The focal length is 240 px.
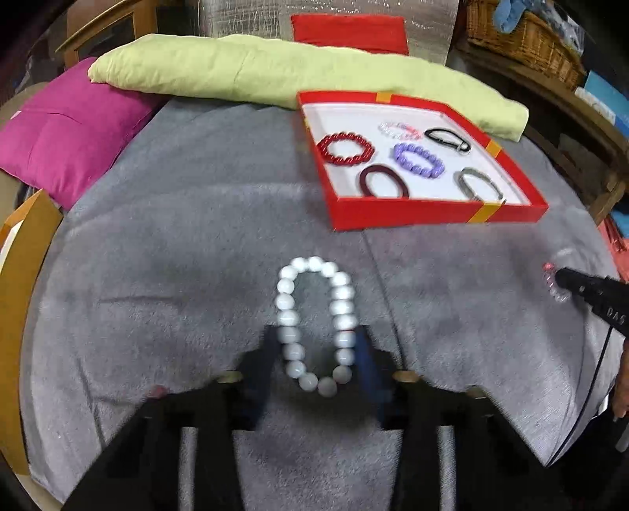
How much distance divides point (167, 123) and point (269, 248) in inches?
12.77

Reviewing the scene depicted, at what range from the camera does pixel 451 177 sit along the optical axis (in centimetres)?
21.4

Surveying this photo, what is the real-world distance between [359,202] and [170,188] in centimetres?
18.1

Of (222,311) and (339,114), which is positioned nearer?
(222,311)

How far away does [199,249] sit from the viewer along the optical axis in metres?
0.16

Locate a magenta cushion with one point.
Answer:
[66, 130]

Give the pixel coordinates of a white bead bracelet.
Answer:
(284, 302)

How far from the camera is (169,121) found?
0.934 ft

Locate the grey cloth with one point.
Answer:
(177, 256)

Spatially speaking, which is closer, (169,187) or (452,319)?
(452,319)

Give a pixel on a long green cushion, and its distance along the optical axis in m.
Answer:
(274, 74), 0.262 m

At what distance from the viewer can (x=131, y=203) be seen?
18.9 centimetres

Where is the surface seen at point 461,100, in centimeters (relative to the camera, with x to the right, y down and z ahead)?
(28.7, -33.0, 31.5)

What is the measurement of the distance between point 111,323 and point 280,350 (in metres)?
0.12

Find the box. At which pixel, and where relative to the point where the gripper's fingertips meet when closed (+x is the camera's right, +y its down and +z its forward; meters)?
[393,214], offset (0.057, -0.074, 0.033)

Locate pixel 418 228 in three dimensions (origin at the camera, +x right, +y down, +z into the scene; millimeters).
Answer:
(82, -32, 175)

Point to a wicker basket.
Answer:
(523, 35)

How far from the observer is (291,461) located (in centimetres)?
9.2

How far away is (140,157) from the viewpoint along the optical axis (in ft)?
0.78

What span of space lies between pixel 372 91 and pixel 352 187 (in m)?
0.25

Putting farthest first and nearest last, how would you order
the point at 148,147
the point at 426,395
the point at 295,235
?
the point at 148,147
the point at 295,235
the point at 426,395

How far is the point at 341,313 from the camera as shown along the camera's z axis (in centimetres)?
13.5

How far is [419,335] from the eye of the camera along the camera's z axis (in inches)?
5.05
